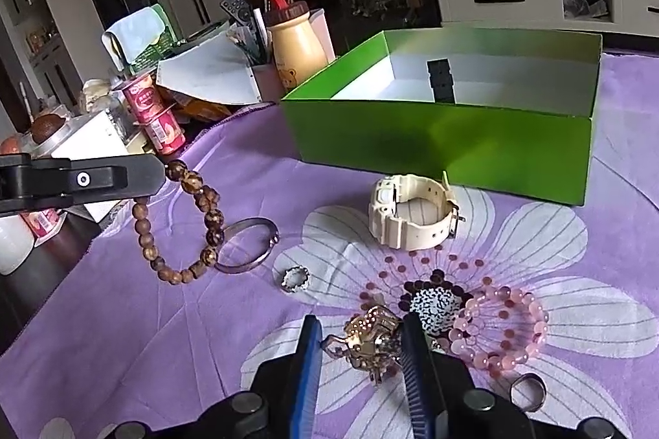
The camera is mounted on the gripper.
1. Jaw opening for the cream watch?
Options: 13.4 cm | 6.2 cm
6.2 cm
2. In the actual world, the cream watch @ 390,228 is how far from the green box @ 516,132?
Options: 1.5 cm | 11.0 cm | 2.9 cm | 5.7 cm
11.0 cm
